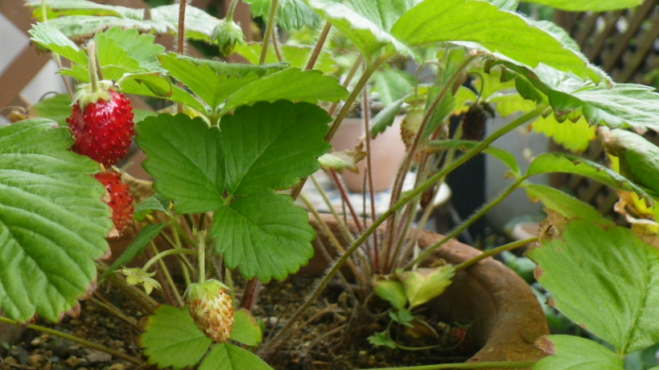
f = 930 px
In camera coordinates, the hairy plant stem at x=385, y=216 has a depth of 296 mm.
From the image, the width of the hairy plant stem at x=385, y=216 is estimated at 2 mm.
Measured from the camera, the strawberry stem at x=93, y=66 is 239 mm away.
